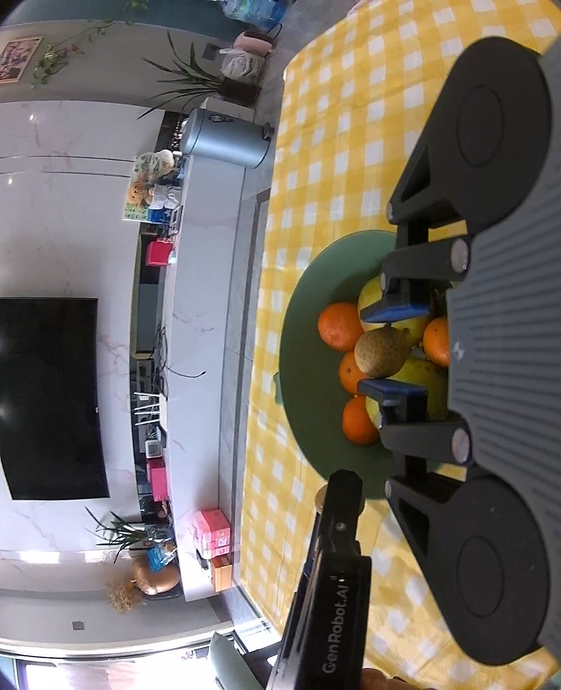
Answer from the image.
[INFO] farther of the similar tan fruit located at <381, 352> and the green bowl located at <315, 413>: green bowl
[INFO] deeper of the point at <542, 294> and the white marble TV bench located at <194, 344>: white marble TV bench located at <194, 344>
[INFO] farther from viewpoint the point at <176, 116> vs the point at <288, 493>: point at <176, 116>
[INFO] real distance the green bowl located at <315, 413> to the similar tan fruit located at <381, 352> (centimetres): 17.6
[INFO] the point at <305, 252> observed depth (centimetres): 41.4
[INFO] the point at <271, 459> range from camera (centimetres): 48.5
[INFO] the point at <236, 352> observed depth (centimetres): 158.9
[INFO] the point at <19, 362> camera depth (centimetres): 125.1
